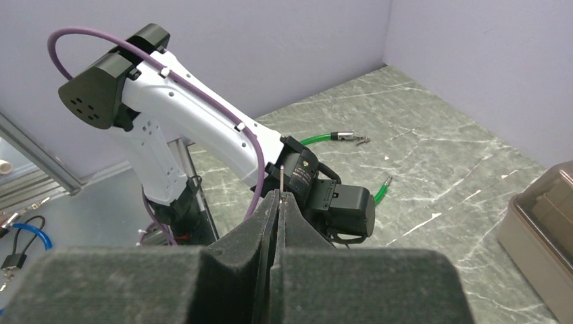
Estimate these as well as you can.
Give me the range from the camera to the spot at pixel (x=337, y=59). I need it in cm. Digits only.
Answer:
91.7
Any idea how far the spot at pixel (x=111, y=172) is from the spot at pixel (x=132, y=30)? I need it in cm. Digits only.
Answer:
38.5
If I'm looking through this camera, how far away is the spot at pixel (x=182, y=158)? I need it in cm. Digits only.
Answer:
79.3
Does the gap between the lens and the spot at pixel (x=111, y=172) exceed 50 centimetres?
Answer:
Yes.
